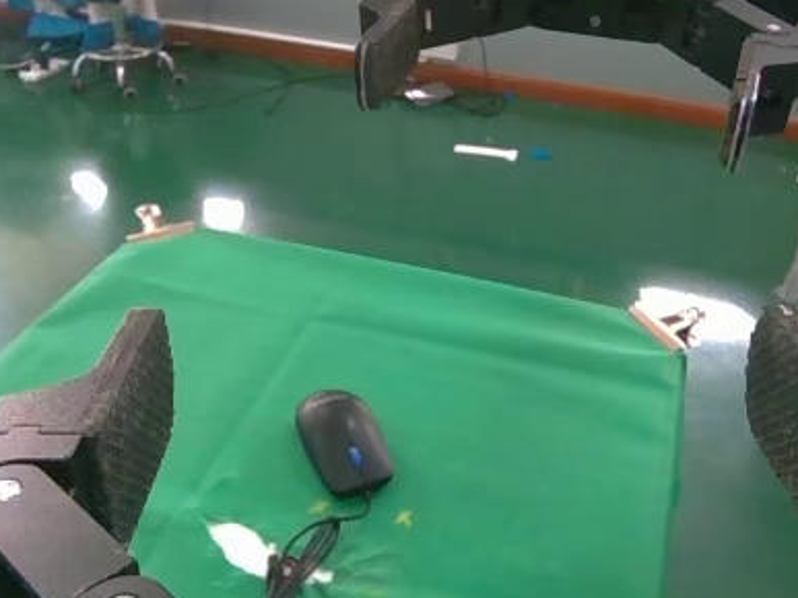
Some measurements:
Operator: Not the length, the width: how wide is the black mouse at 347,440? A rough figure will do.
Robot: 6 cm
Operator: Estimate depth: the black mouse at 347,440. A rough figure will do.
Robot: 67 cm
